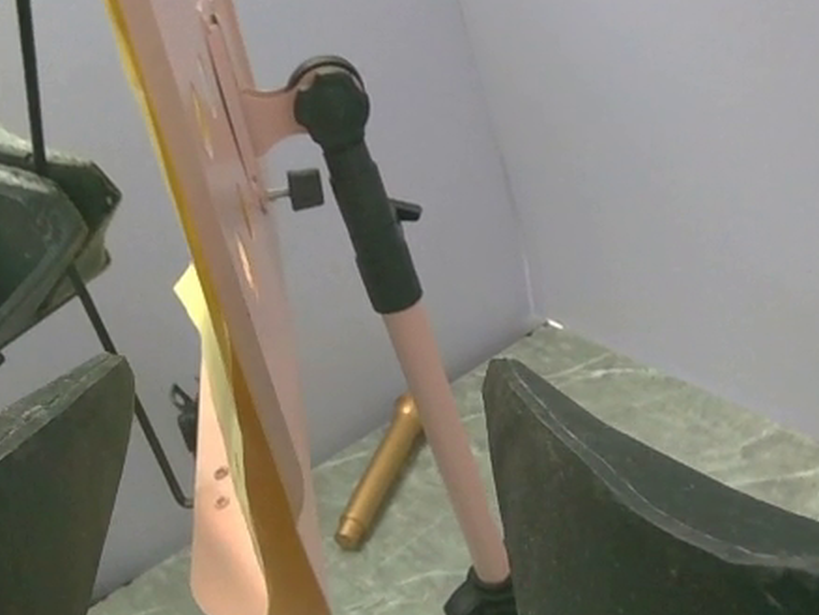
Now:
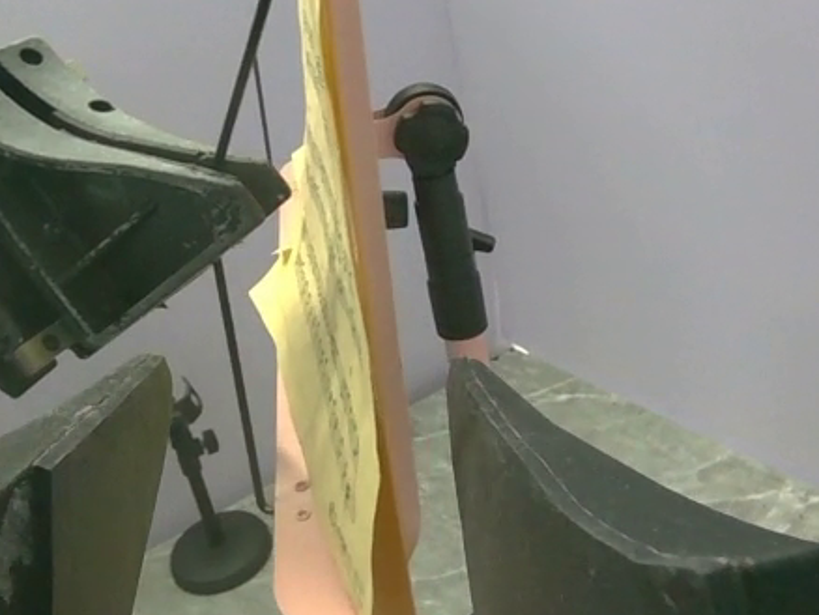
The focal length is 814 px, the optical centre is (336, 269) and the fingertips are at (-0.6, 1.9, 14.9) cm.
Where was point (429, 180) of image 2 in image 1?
[339, 153]
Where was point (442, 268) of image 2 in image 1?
[367, 242]
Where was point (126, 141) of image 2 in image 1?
out of view
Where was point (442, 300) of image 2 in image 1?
[373, 275]
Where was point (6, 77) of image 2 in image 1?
out of view
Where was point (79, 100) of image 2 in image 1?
out of view
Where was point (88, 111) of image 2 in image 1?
out of view
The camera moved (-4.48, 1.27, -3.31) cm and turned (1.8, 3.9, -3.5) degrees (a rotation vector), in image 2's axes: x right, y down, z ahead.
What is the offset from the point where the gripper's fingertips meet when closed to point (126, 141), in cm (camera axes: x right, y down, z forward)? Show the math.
In image 1: out of view, so can't triangulate
Depth by eye ≈ 24.8 cm
Right of the camera = (x - centre x) · depth / focal length = (126 - 336) · 24.8 / 814 = -6.4 cm
Down from the camera = (y - centre y) · depth / focal length = (141 - 269) · 24.8 / 814 = -3.9 cm
From the fingertips = (right, down, depth) - fingertips = (-6.4, -3.9, 24.8) - (-0.6, 1.9, 14.9) = (-5.8, -5.8, 9.9) cm
Between the fingers? no
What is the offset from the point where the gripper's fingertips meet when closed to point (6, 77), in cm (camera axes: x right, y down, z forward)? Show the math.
In image 1: out of view, so can't triangulate
Depth by eye ≈ 26.6 cm
Right of the camera = (x - centre x) · depth / focal length = (6 - 336) · 26.6 / 814 = -10.8 cm
Down from the camera = (y - centre y) · depth / focal length = (77 - 269) · 26.6 / 814 = -6.3 cm
From the fingertips = (right, down, depth) - fingertips = (-10.8, -6.3, 26.6) - (-0.6, 1.9, 14.9) = (-10.2, -8.2, 11.7) cm
Between the fingers? no
